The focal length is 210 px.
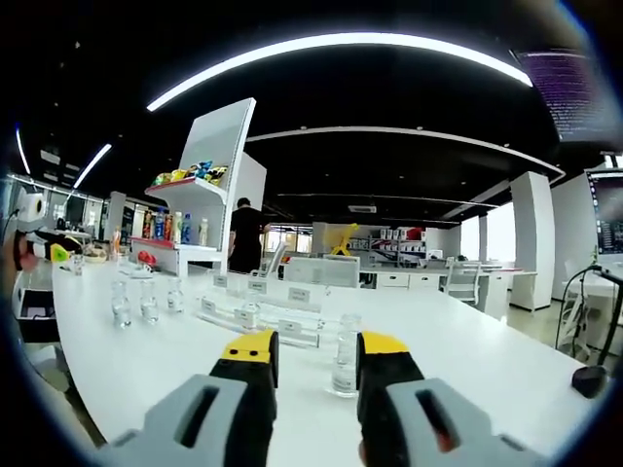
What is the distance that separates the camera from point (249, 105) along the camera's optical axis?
4.247 ft

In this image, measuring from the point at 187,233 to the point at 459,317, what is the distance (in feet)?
5.17

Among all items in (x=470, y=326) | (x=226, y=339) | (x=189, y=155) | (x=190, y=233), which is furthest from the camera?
(x=189, y=155)

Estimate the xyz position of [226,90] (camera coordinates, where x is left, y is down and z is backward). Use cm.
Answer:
(125.7, -192.6, -205.7)

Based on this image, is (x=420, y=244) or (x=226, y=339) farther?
(x=420, y=244)

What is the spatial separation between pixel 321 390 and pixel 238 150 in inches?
56.46

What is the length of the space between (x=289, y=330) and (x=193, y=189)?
1068mm

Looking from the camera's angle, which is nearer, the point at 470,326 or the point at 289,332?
the point at 289,332

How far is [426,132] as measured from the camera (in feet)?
7.76

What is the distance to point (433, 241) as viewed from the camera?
5.21 m

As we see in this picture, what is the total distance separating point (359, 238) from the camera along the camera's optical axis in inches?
227.95

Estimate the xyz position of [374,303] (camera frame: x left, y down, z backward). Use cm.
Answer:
(-22.8, 28.9, -80.9)

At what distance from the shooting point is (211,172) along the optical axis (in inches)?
45.10

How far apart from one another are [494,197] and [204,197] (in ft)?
19.26

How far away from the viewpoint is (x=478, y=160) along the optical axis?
2735 millimetres

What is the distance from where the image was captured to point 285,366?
0.29m

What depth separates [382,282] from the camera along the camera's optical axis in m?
2.34

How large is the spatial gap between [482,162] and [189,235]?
441.5cm

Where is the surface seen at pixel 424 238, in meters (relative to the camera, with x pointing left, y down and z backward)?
(-2.980, 0.133, -5.321)

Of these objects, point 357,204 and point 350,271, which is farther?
point 357,204

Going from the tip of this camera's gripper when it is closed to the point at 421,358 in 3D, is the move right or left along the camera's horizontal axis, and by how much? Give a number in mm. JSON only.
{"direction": "right", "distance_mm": 184}

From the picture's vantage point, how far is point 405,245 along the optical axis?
542.9 cm

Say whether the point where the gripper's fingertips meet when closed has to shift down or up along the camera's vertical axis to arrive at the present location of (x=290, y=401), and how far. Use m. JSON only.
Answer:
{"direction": "down", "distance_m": 0.158}

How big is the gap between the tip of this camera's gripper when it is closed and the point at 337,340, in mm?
347

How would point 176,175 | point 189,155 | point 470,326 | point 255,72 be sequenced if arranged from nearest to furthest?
point 470,326, point 176,175, point 189,155, point 255,72

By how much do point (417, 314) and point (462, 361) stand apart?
35.5 centimetres

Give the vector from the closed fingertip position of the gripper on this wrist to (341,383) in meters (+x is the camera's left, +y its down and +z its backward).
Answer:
(-0.016, 0.138, -0.086)
